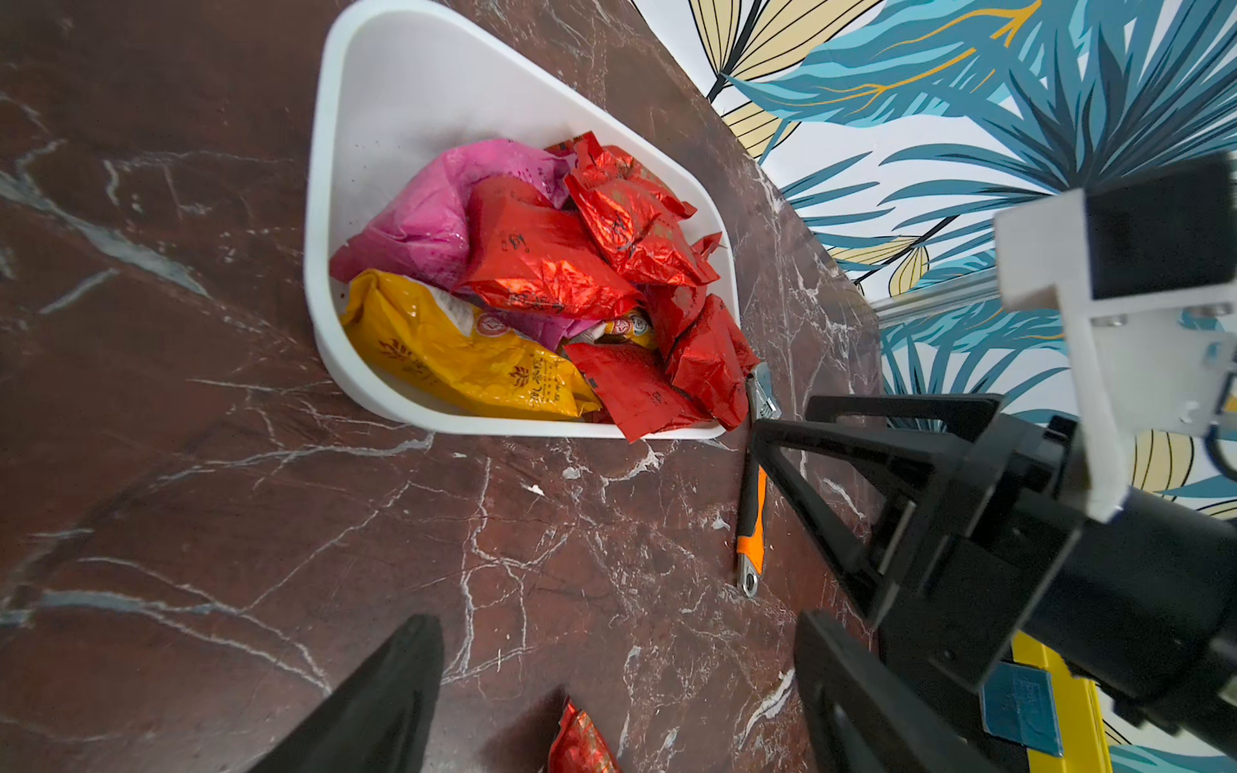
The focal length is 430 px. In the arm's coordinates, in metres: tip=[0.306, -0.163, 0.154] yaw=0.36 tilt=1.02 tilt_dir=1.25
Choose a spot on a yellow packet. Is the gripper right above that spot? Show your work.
Yellow packet: at (419, 334)
Where the gripper would land: (391, 568)
Gap right in the image ≈ -0.021 m, ignoring height (the point only appears right of the landing spot because of the viewpoint)
Gap up in the image ≈ 0.081 m
Image right, in the arm's axes = (cos(yaw), sin(yaw)) = (cos(0.36), sin(0.36)) = (0.936, 0.352)
Image up, in the arm's axes = (-sin(yaw), cos(yaw)) = (-0.352, 0.936)
Move = gap right × image right + gap up × image up = -0.021 × (0.936, 0.352) + 0.081 × (-0.352, 0.936) = (-0.048, 0.068) m
Goal = tip + move = (0.306, -0.163) + (-0.048, 0.068) = (0.258, -0.095) m
Distance to move = √((-0.048)² + 0.068²) = 0.083 m
Lined up (within 0.02 m)? 0.083 ≥ 0.02, so no
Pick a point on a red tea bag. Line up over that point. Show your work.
Red tea bag: at (620, 368)
Where the gripper would land: (391, 568)
Gap right in the image ≈ 0.072 m
Gap up in the image ≈ 0.085 m
Image right, in the arm's axes = (cos(yaw), sin(yaw)) = (cos(0.36), sin(0.36)) = (0.936, 0.352)
Image up, in the arm's axes = (-sin(yaw), cos(yaw)) = (-0.352, 0.936)
Move = gap right × image right + gap up × image up = 0.072 × (0.936, 0.352) + 0.085 × (-0.352, 0.936) = (0.037, 0.105) m
Goal = tip + move = (0.306, -0.163) + (0.037, 0.105) = (0.343, -0.058) m
Distance to move = √(0.037² + 0.105²) = 0.111 m
Lined up already (within 0.02 m)? 0.111 ≥ 0.02, so no
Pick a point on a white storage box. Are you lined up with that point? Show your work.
White storage box: at (422, 84)
Where the gripper would land: (391, 568)
Gap right in the image ≈ -0.024 m, ignoring height (the point only appears right of the landing spot because of the viewpoint)
Gap up in the image ≈ 0.196 m
Image right, in the arm's axes = (cos(yaw), sin(yaw)) = (cos(0.36), sin(0.36)) = (0.936, 0.352)
Image up, in the arm's axes = (-sin(yaw), cos(yaw)) = (-0.352, 0.936)
Move = gap right × image right + gap up × image up = -0.024 × (0.936, 0.352) + 0.196 × (-0.352, 0.936) = (-0.091, 0.175) m
Goal = tip + move = (0.306, -0.163) + (-0.091, 0.175) = (0.215, 0.012) m
Distance to move = √((-0.091)² + 0.175²) = 0.197 m
Lined up (within 0.02 m)? 0.197 ≥ 0.02, so no
